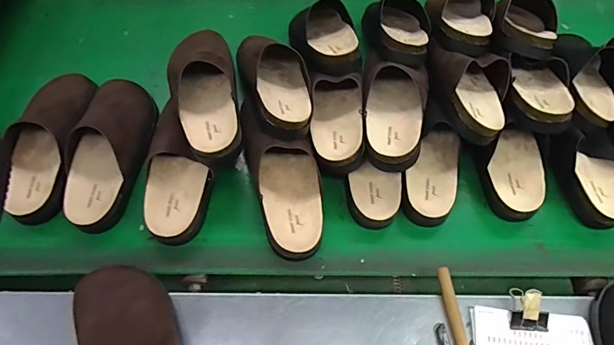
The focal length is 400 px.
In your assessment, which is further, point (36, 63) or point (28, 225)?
point (36, 63)

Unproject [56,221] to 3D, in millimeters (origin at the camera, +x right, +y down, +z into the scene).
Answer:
(-389, 76, 621)

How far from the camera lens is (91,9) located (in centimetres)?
83.1

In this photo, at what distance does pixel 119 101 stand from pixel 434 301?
1.939 feet

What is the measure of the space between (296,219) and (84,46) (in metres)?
0.582

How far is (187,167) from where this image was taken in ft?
2.081

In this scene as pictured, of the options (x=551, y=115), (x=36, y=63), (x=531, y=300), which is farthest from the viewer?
(x=36, y=63)

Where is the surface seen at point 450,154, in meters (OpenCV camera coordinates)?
(0.242, -0.030, 0.677)

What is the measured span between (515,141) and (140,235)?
2.058 feet

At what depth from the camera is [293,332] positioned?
0.532m

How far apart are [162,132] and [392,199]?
37.8 centimetres

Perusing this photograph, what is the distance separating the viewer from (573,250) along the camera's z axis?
0.622 m

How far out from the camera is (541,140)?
2.126 feet

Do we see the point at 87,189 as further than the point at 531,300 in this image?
Yes

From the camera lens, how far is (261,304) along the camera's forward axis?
543 mm

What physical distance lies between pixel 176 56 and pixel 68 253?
0.356 m

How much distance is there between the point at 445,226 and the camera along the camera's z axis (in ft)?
2.125

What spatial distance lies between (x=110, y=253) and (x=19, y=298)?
0.122 m

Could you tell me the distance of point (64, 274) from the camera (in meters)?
0.601

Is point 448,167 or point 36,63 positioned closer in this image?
point 448,167

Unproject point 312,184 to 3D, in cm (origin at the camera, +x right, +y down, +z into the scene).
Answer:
(0.9, 1.8, 63.2)

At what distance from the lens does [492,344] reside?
528mm

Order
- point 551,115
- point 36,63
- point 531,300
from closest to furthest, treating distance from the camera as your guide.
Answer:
point 531,300 < point 551,115 < point 36,63
